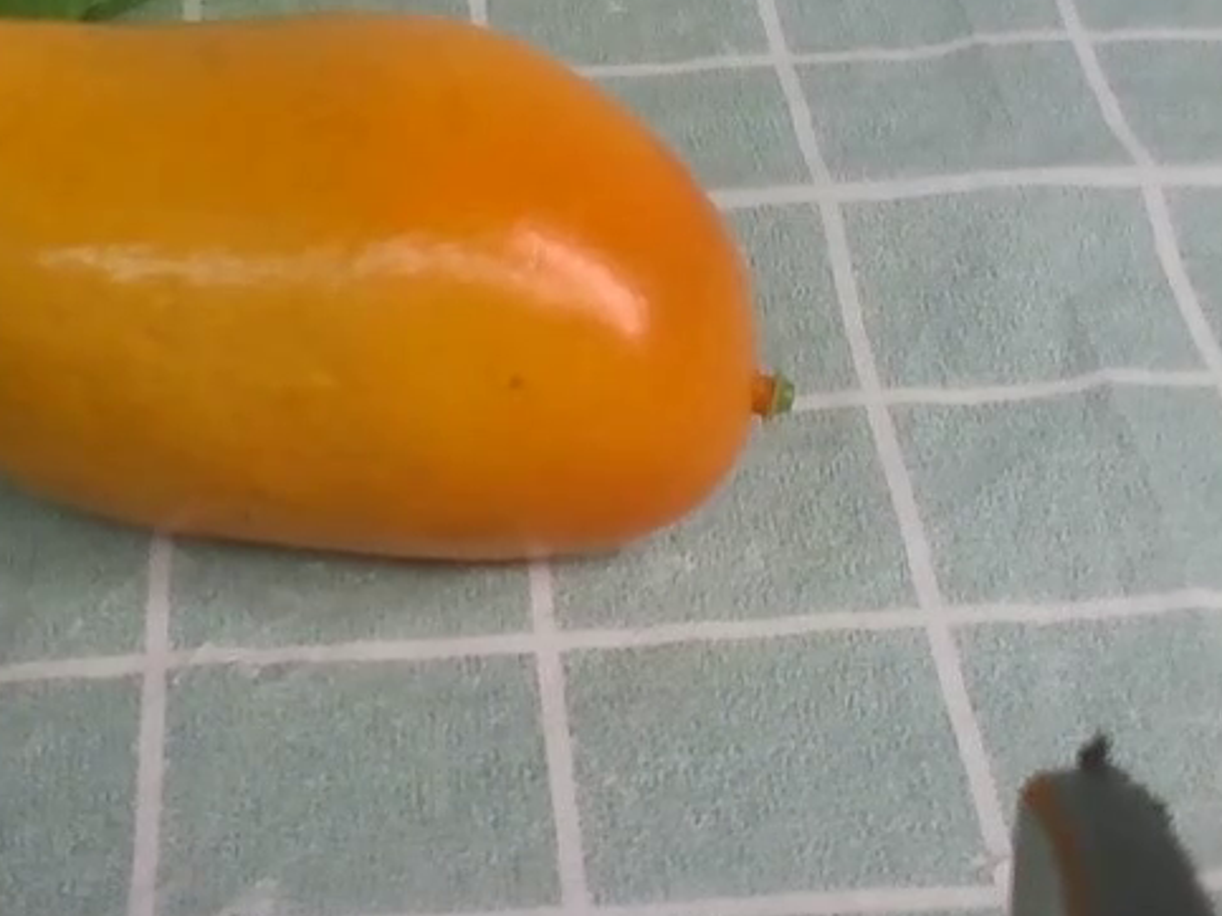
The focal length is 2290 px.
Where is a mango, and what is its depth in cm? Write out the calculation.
Location: (284, 284)
Opposite edges: (284, 18), (284, 545)
Span in pixels = 545 - 18 = 527 px
Real span ≈ 6.3 cm
Distance from the camera = focal length × real span / span in pixels = 2290 × 6.3 / 527 = 27.4 cm
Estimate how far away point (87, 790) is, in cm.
26.5
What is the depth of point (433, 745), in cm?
26.9
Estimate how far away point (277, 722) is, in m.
0.27
